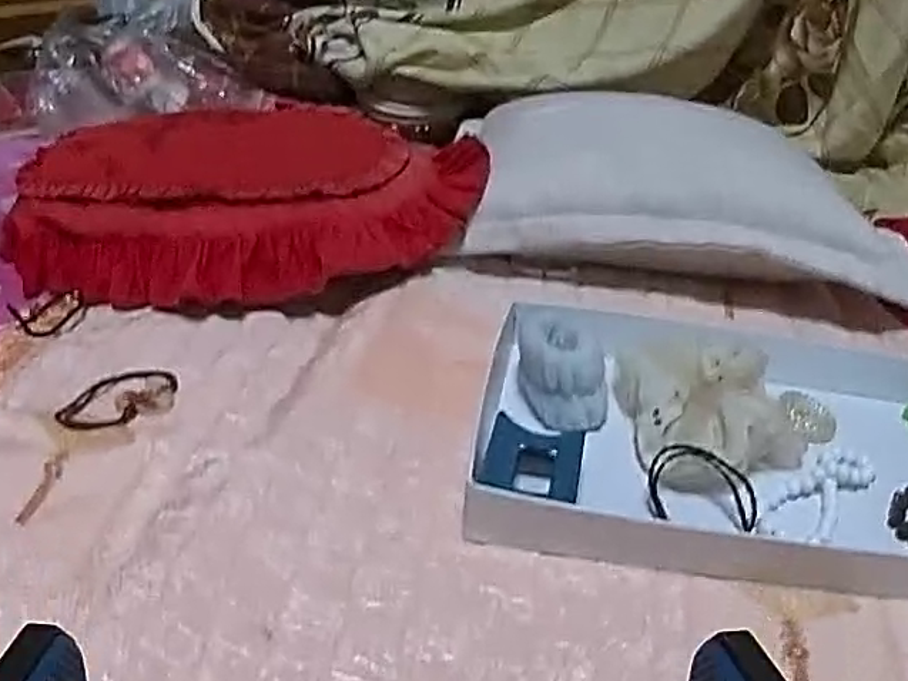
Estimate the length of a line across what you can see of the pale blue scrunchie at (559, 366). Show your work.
True span ≈ 5.1 cm
Opposite edges: (518, 372), (606, 372)
Apparent span = 606 − 518 = 88 px
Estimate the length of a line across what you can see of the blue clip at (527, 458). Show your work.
True span ≈ 4.9 cm
Opposite edges: (486, 447), (581, 472)
Apparent span = √((581 − 486)² + (472 − 447)²) = 98 px
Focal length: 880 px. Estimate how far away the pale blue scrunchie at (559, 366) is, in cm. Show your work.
Depth = focal length × true span ÷ apparent span = 880 × 5.1 ÷ 88 = 51.0 cm
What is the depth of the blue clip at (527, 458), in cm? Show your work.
Depth = focal length × true span ÷ apparent span = 880 × 4.9 ÷ 98 = 44.0 cm
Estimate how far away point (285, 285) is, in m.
0.595
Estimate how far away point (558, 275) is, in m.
0.687
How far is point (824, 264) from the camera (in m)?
0.601
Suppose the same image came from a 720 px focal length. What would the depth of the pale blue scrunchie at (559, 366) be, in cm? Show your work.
Depth = focal length × true span ÷ apparent span = 720 × 5.1 ÷ 88 = 41.7 cm
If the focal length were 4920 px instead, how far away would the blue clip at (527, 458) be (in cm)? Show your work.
Depth = focal length × true span ÷ apparent span = 4920 × 4.9 ÷ 98 = 246.0 cm
